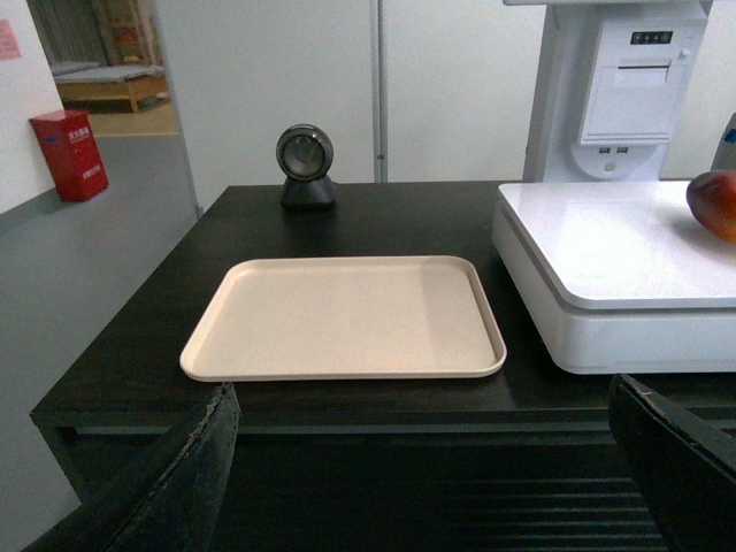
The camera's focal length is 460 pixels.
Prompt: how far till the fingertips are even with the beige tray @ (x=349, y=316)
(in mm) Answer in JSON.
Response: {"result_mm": 342}

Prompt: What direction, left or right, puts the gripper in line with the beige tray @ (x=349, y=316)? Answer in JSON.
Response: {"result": "left"}

